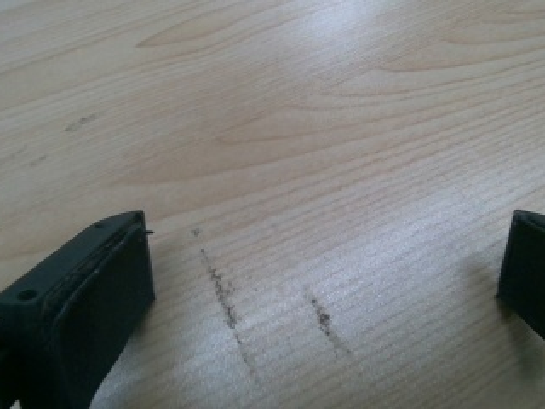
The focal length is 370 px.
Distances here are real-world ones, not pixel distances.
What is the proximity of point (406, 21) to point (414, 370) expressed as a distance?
12.5 centimetres

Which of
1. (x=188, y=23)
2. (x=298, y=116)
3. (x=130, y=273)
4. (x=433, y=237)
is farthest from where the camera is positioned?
(x=188, y=23)

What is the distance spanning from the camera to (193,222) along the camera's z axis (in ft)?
0.354

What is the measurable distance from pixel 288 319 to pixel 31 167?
0.095 metres

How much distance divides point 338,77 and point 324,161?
0.117 ft

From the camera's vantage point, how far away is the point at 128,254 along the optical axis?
7.6 centimetres

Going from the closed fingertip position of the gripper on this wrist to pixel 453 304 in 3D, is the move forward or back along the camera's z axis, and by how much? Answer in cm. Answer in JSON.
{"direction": "back", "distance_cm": 2.0}

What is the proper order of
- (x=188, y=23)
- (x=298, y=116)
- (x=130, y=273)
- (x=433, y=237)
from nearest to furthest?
(x=130, y=273), (x=433, y=237), (x=298, y=116), (x=188, y=23)

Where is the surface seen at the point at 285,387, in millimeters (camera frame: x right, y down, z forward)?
(3, 43, 87)

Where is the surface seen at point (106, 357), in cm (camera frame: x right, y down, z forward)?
(-3.1, 2.9, 7.0)

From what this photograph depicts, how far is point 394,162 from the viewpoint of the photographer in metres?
0.113

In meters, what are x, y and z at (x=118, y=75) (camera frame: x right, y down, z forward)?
(-0.056, -0.047, 0.136)

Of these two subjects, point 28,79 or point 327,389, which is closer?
point 327,389

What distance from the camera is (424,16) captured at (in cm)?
14.3

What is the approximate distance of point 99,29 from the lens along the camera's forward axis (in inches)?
5.83

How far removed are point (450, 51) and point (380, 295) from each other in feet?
0.315

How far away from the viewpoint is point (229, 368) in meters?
0.089

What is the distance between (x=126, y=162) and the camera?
0.389ft

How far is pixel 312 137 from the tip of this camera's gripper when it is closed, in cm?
3.0

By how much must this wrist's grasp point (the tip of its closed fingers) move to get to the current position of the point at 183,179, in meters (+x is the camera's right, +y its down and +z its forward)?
(-0.041, -0.015, 0.001)

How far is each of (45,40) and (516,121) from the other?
0.176m

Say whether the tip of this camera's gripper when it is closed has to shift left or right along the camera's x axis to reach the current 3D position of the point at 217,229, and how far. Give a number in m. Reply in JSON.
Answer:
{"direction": "left", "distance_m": 0.029}

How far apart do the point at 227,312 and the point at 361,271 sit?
0.121 feet

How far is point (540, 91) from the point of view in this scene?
12.3cm

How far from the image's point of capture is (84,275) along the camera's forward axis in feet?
0.210

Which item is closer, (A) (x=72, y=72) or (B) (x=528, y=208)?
(B) (x=528, y=208)

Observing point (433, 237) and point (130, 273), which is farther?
point (433, 237)
